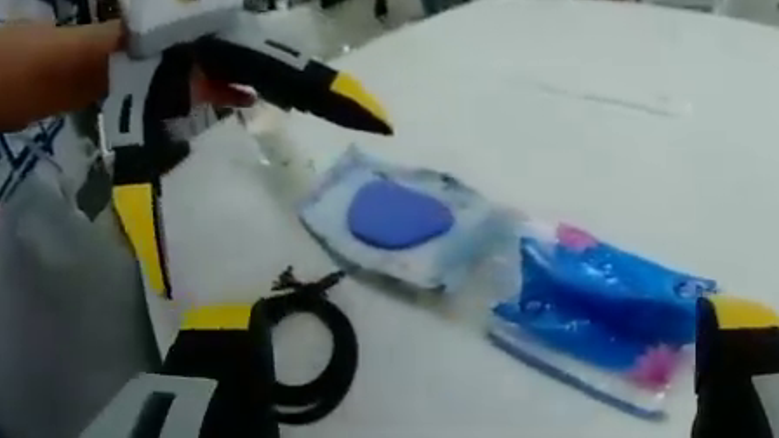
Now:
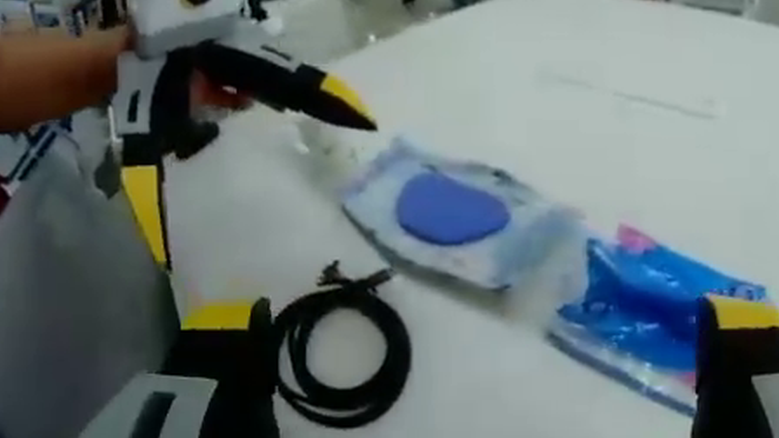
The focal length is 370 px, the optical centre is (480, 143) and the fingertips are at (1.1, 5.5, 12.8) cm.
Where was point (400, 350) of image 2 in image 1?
[347, 350]
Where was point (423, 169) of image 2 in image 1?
[374, 176]
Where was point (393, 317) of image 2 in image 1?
[342, 318]
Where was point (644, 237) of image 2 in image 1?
[585, 235]
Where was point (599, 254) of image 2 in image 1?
[531, 253]
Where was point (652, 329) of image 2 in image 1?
[588, 327]
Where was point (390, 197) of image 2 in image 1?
[342, 204]
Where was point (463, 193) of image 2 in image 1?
[411, 199]
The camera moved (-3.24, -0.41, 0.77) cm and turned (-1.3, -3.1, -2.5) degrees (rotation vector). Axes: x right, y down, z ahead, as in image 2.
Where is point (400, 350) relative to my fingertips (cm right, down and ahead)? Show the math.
In image 1: (347, 350)
Lens distortion: too large to triangulate
Estimated depth ≈ 20.7 cm
Right of the camera ≈ -5.1 cm
Down from the camera ≈ 13.4 cm
From the fingertips = (right, down, depth) − fingertips = (-5.1, 13.4, 20.7) − (1.1, 5.5, 12.8) = (-6.2, 7.9, 7.9) cm
Would closing now pinch that exact spot? no
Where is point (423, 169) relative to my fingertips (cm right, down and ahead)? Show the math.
In image 1: (374, 176)
Lens distortion: too large to triangulate
Estimated depth ≈ 36.8 cm
Right of the camera = (x − centre x) × depth / focal length = (423 − 480) × 36.8 / 370 = -5.7 cm
Down from the camera = (y − centre y) × depth / focal length = (169 − 143) × 36.8 / 370 = 2.6 cm
From the fingertips = (right, down, depth) − fingertips = (-5.7, 2.6, 36.8) − (1.1, 5.5, 12.8) = (-6.8, -2.9, 24.0) cm
Would closing now pinch that exact spot? no
